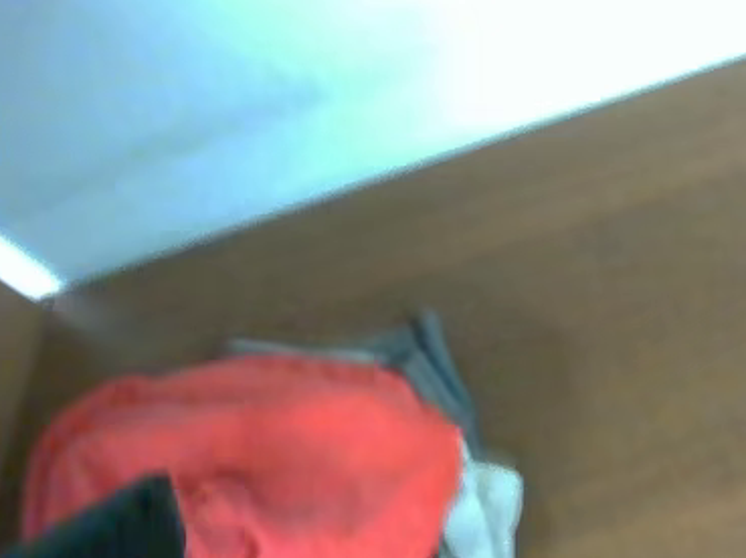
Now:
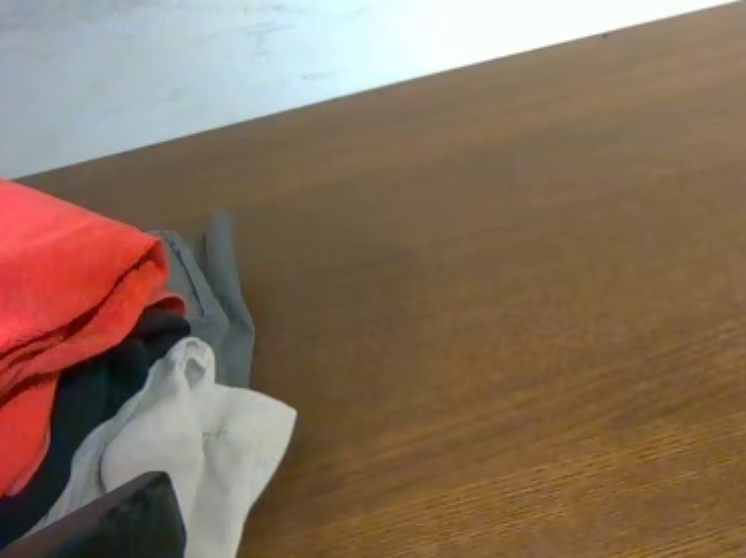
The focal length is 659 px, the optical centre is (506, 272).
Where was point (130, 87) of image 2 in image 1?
[310, 161]
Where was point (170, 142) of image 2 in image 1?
[342, 195]
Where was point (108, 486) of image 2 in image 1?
out of view
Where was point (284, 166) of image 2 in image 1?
[445, 230]
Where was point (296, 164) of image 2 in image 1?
[455, 230]
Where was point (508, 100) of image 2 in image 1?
[618, 160]
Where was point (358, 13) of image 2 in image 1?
[488, 86]
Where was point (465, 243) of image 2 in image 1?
[604, 324]
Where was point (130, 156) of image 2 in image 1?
[314, 210]
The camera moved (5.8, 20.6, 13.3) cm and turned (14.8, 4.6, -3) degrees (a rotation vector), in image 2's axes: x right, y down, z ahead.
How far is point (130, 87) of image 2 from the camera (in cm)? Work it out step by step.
Match in image 1: (310, 161)
Lens distortion: small
Without the rotation = (310, 161) rotated by (-14.8, -4.6, 3) degrees = (255, 320)
Disparity in y = 320 - 87 = 233 px
Pixels from centre = 320 - 272 = 48 px
Depth = (focal length * move down - pixels from centre * move ahead) / disparity = (659 * 20.6 - 48 * 13.3) / 233 = (13575.4 - 638.4) / 233 = 12937 / 233 = 55.5 cm
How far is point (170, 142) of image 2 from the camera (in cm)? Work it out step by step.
Match in image 1: (342, 195)
Lens distortion: small
Without the rotation = (342, 195) rotated by (-14.8, -4.6, 3) degrees = (284, 356)
Disparity in y = 356 - 142 = 214 px
Pixels from centre = 356 - 272 = 84 px
Depth = (focal length * move down - pixels from centre * move ahead) / disparity = (659 * 20.6 - 84 * 13.3) / 214 = (13575.4 - 1117.2) / 214 = 12458.2 / 214 = 58.2 cm
